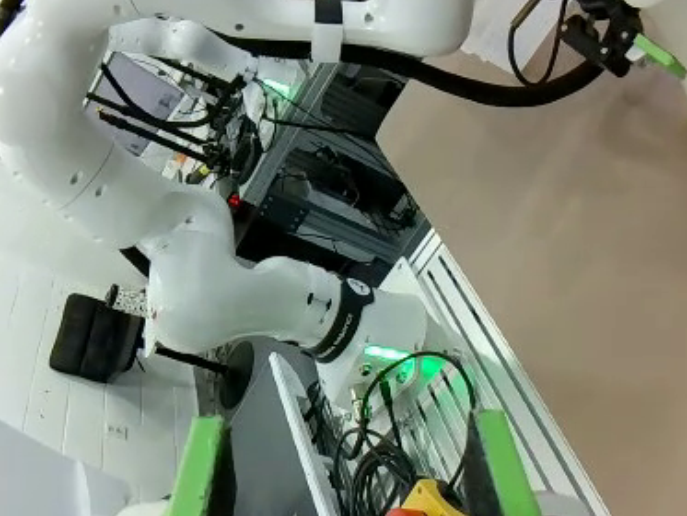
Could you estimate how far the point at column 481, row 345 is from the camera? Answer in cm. 83.6 cm.
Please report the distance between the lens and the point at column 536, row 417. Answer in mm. 709 mm.
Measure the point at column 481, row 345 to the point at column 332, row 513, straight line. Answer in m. 0.306 m.
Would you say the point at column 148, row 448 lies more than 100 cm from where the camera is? Yes.
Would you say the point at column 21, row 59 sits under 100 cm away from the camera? Yes.
